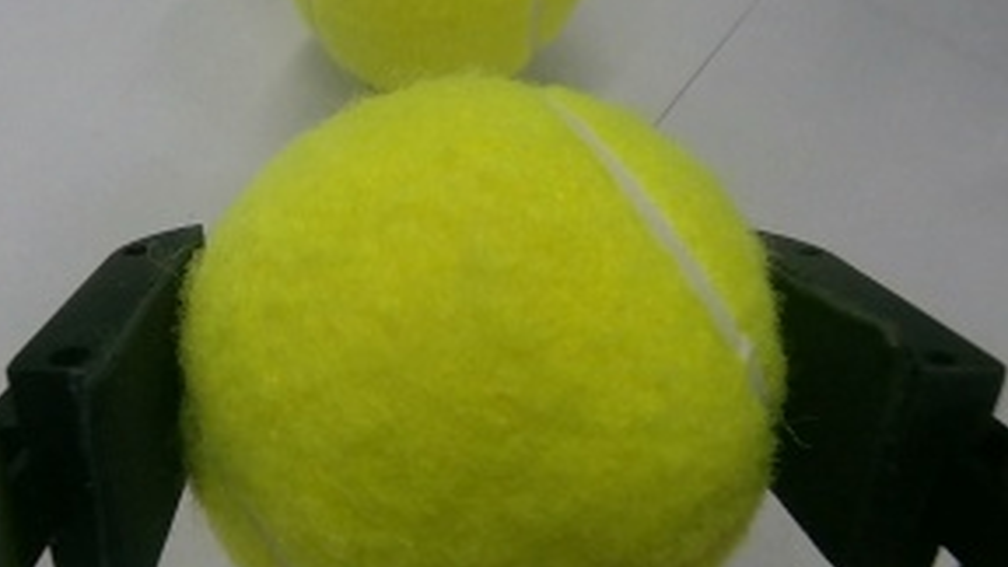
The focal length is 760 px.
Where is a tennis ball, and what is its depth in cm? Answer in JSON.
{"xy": [481, 358], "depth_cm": 7.0}
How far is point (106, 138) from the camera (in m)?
0.173
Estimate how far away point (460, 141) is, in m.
0.075
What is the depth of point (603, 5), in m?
0.199
